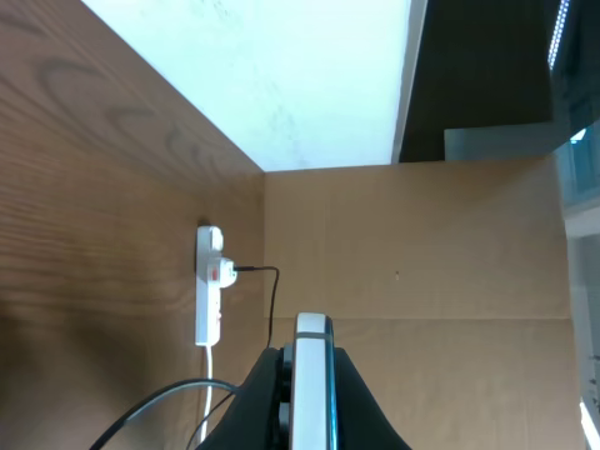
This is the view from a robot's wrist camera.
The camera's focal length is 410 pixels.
<question>As seen in the photo, which lies farther from the camera: point x=181, y=115 or point x=308, y=434?</question>
<answer>point x=181, y=115</answer>
<question>Report the depth value at point x=294, y=206.</question>
<answer>114.4 centimetres</answer>
<question>How far away does point x=395, y=328 sit from the point where this was shot?</question>
<answer>102.4 centimetres</answer>
<question>Which has more distance from the camera: point x=353, y=424 or point x=481, y=239?</question>
<answer>point x=481, y=239</answer>
